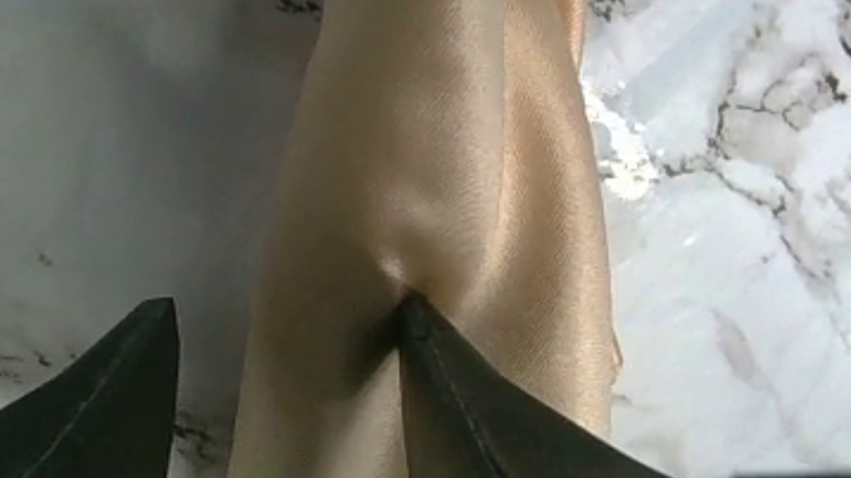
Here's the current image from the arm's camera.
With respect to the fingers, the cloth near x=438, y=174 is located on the right.
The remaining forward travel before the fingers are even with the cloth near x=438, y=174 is 0.7 centimetres.
